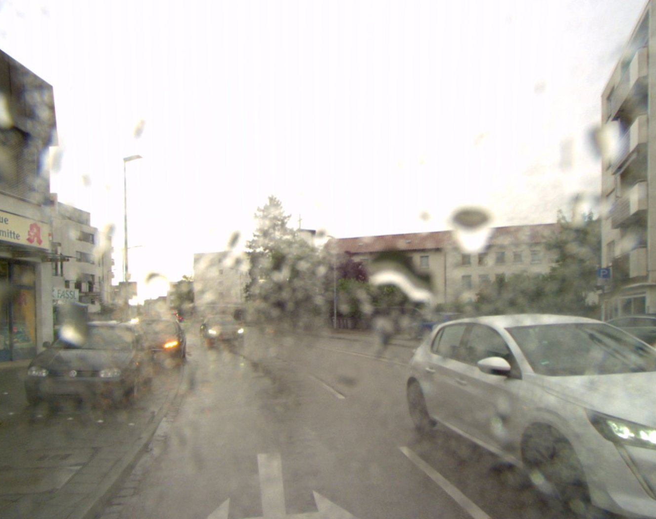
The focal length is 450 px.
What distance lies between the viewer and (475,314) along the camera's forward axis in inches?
1414

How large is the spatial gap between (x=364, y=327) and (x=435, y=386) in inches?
1359

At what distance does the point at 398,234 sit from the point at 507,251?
1446 centimetres

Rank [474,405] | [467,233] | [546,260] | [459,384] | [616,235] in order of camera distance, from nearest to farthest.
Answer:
[474,405] → [459,384] → [616,235] → [546,260] → [467,233]

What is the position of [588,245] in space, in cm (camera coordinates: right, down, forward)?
(1848, -79, 3349)

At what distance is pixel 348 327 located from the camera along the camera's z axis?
40.6 m

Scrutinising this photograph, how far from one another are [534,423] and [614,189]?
27.1 m

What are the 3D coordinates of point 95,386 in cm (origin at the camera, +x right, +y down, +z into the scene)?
(-371, 202, 680)

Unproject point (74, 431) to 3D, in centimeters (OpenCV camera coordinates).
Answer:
(-370, 251, 613)

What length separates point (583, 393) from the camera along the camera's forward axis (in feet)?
11.3

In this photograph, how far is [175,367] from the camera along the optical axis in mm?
13122

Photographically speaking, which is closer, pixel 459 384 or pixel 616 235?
pixel 459 384

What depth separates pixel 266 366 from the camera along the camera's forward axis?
13.9 metres

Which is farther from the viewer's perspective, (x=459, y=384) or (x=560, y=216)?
(x=560, y=216)

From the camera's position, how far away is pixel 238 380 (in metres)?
10.9

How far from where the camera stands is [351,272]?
5098cm

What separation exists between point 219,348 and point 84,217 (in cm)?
5485

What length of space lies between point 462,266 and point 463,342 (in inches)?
2075

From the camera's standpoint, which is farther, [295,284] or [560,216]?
[295,284]

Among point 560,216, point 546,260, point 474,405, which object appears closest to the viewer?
point 474,405

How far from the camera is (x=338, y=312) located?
4253cm

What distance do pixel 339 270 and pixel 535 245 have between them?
74.7 ft

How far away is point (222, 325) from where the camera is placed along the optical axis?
71.6 feet
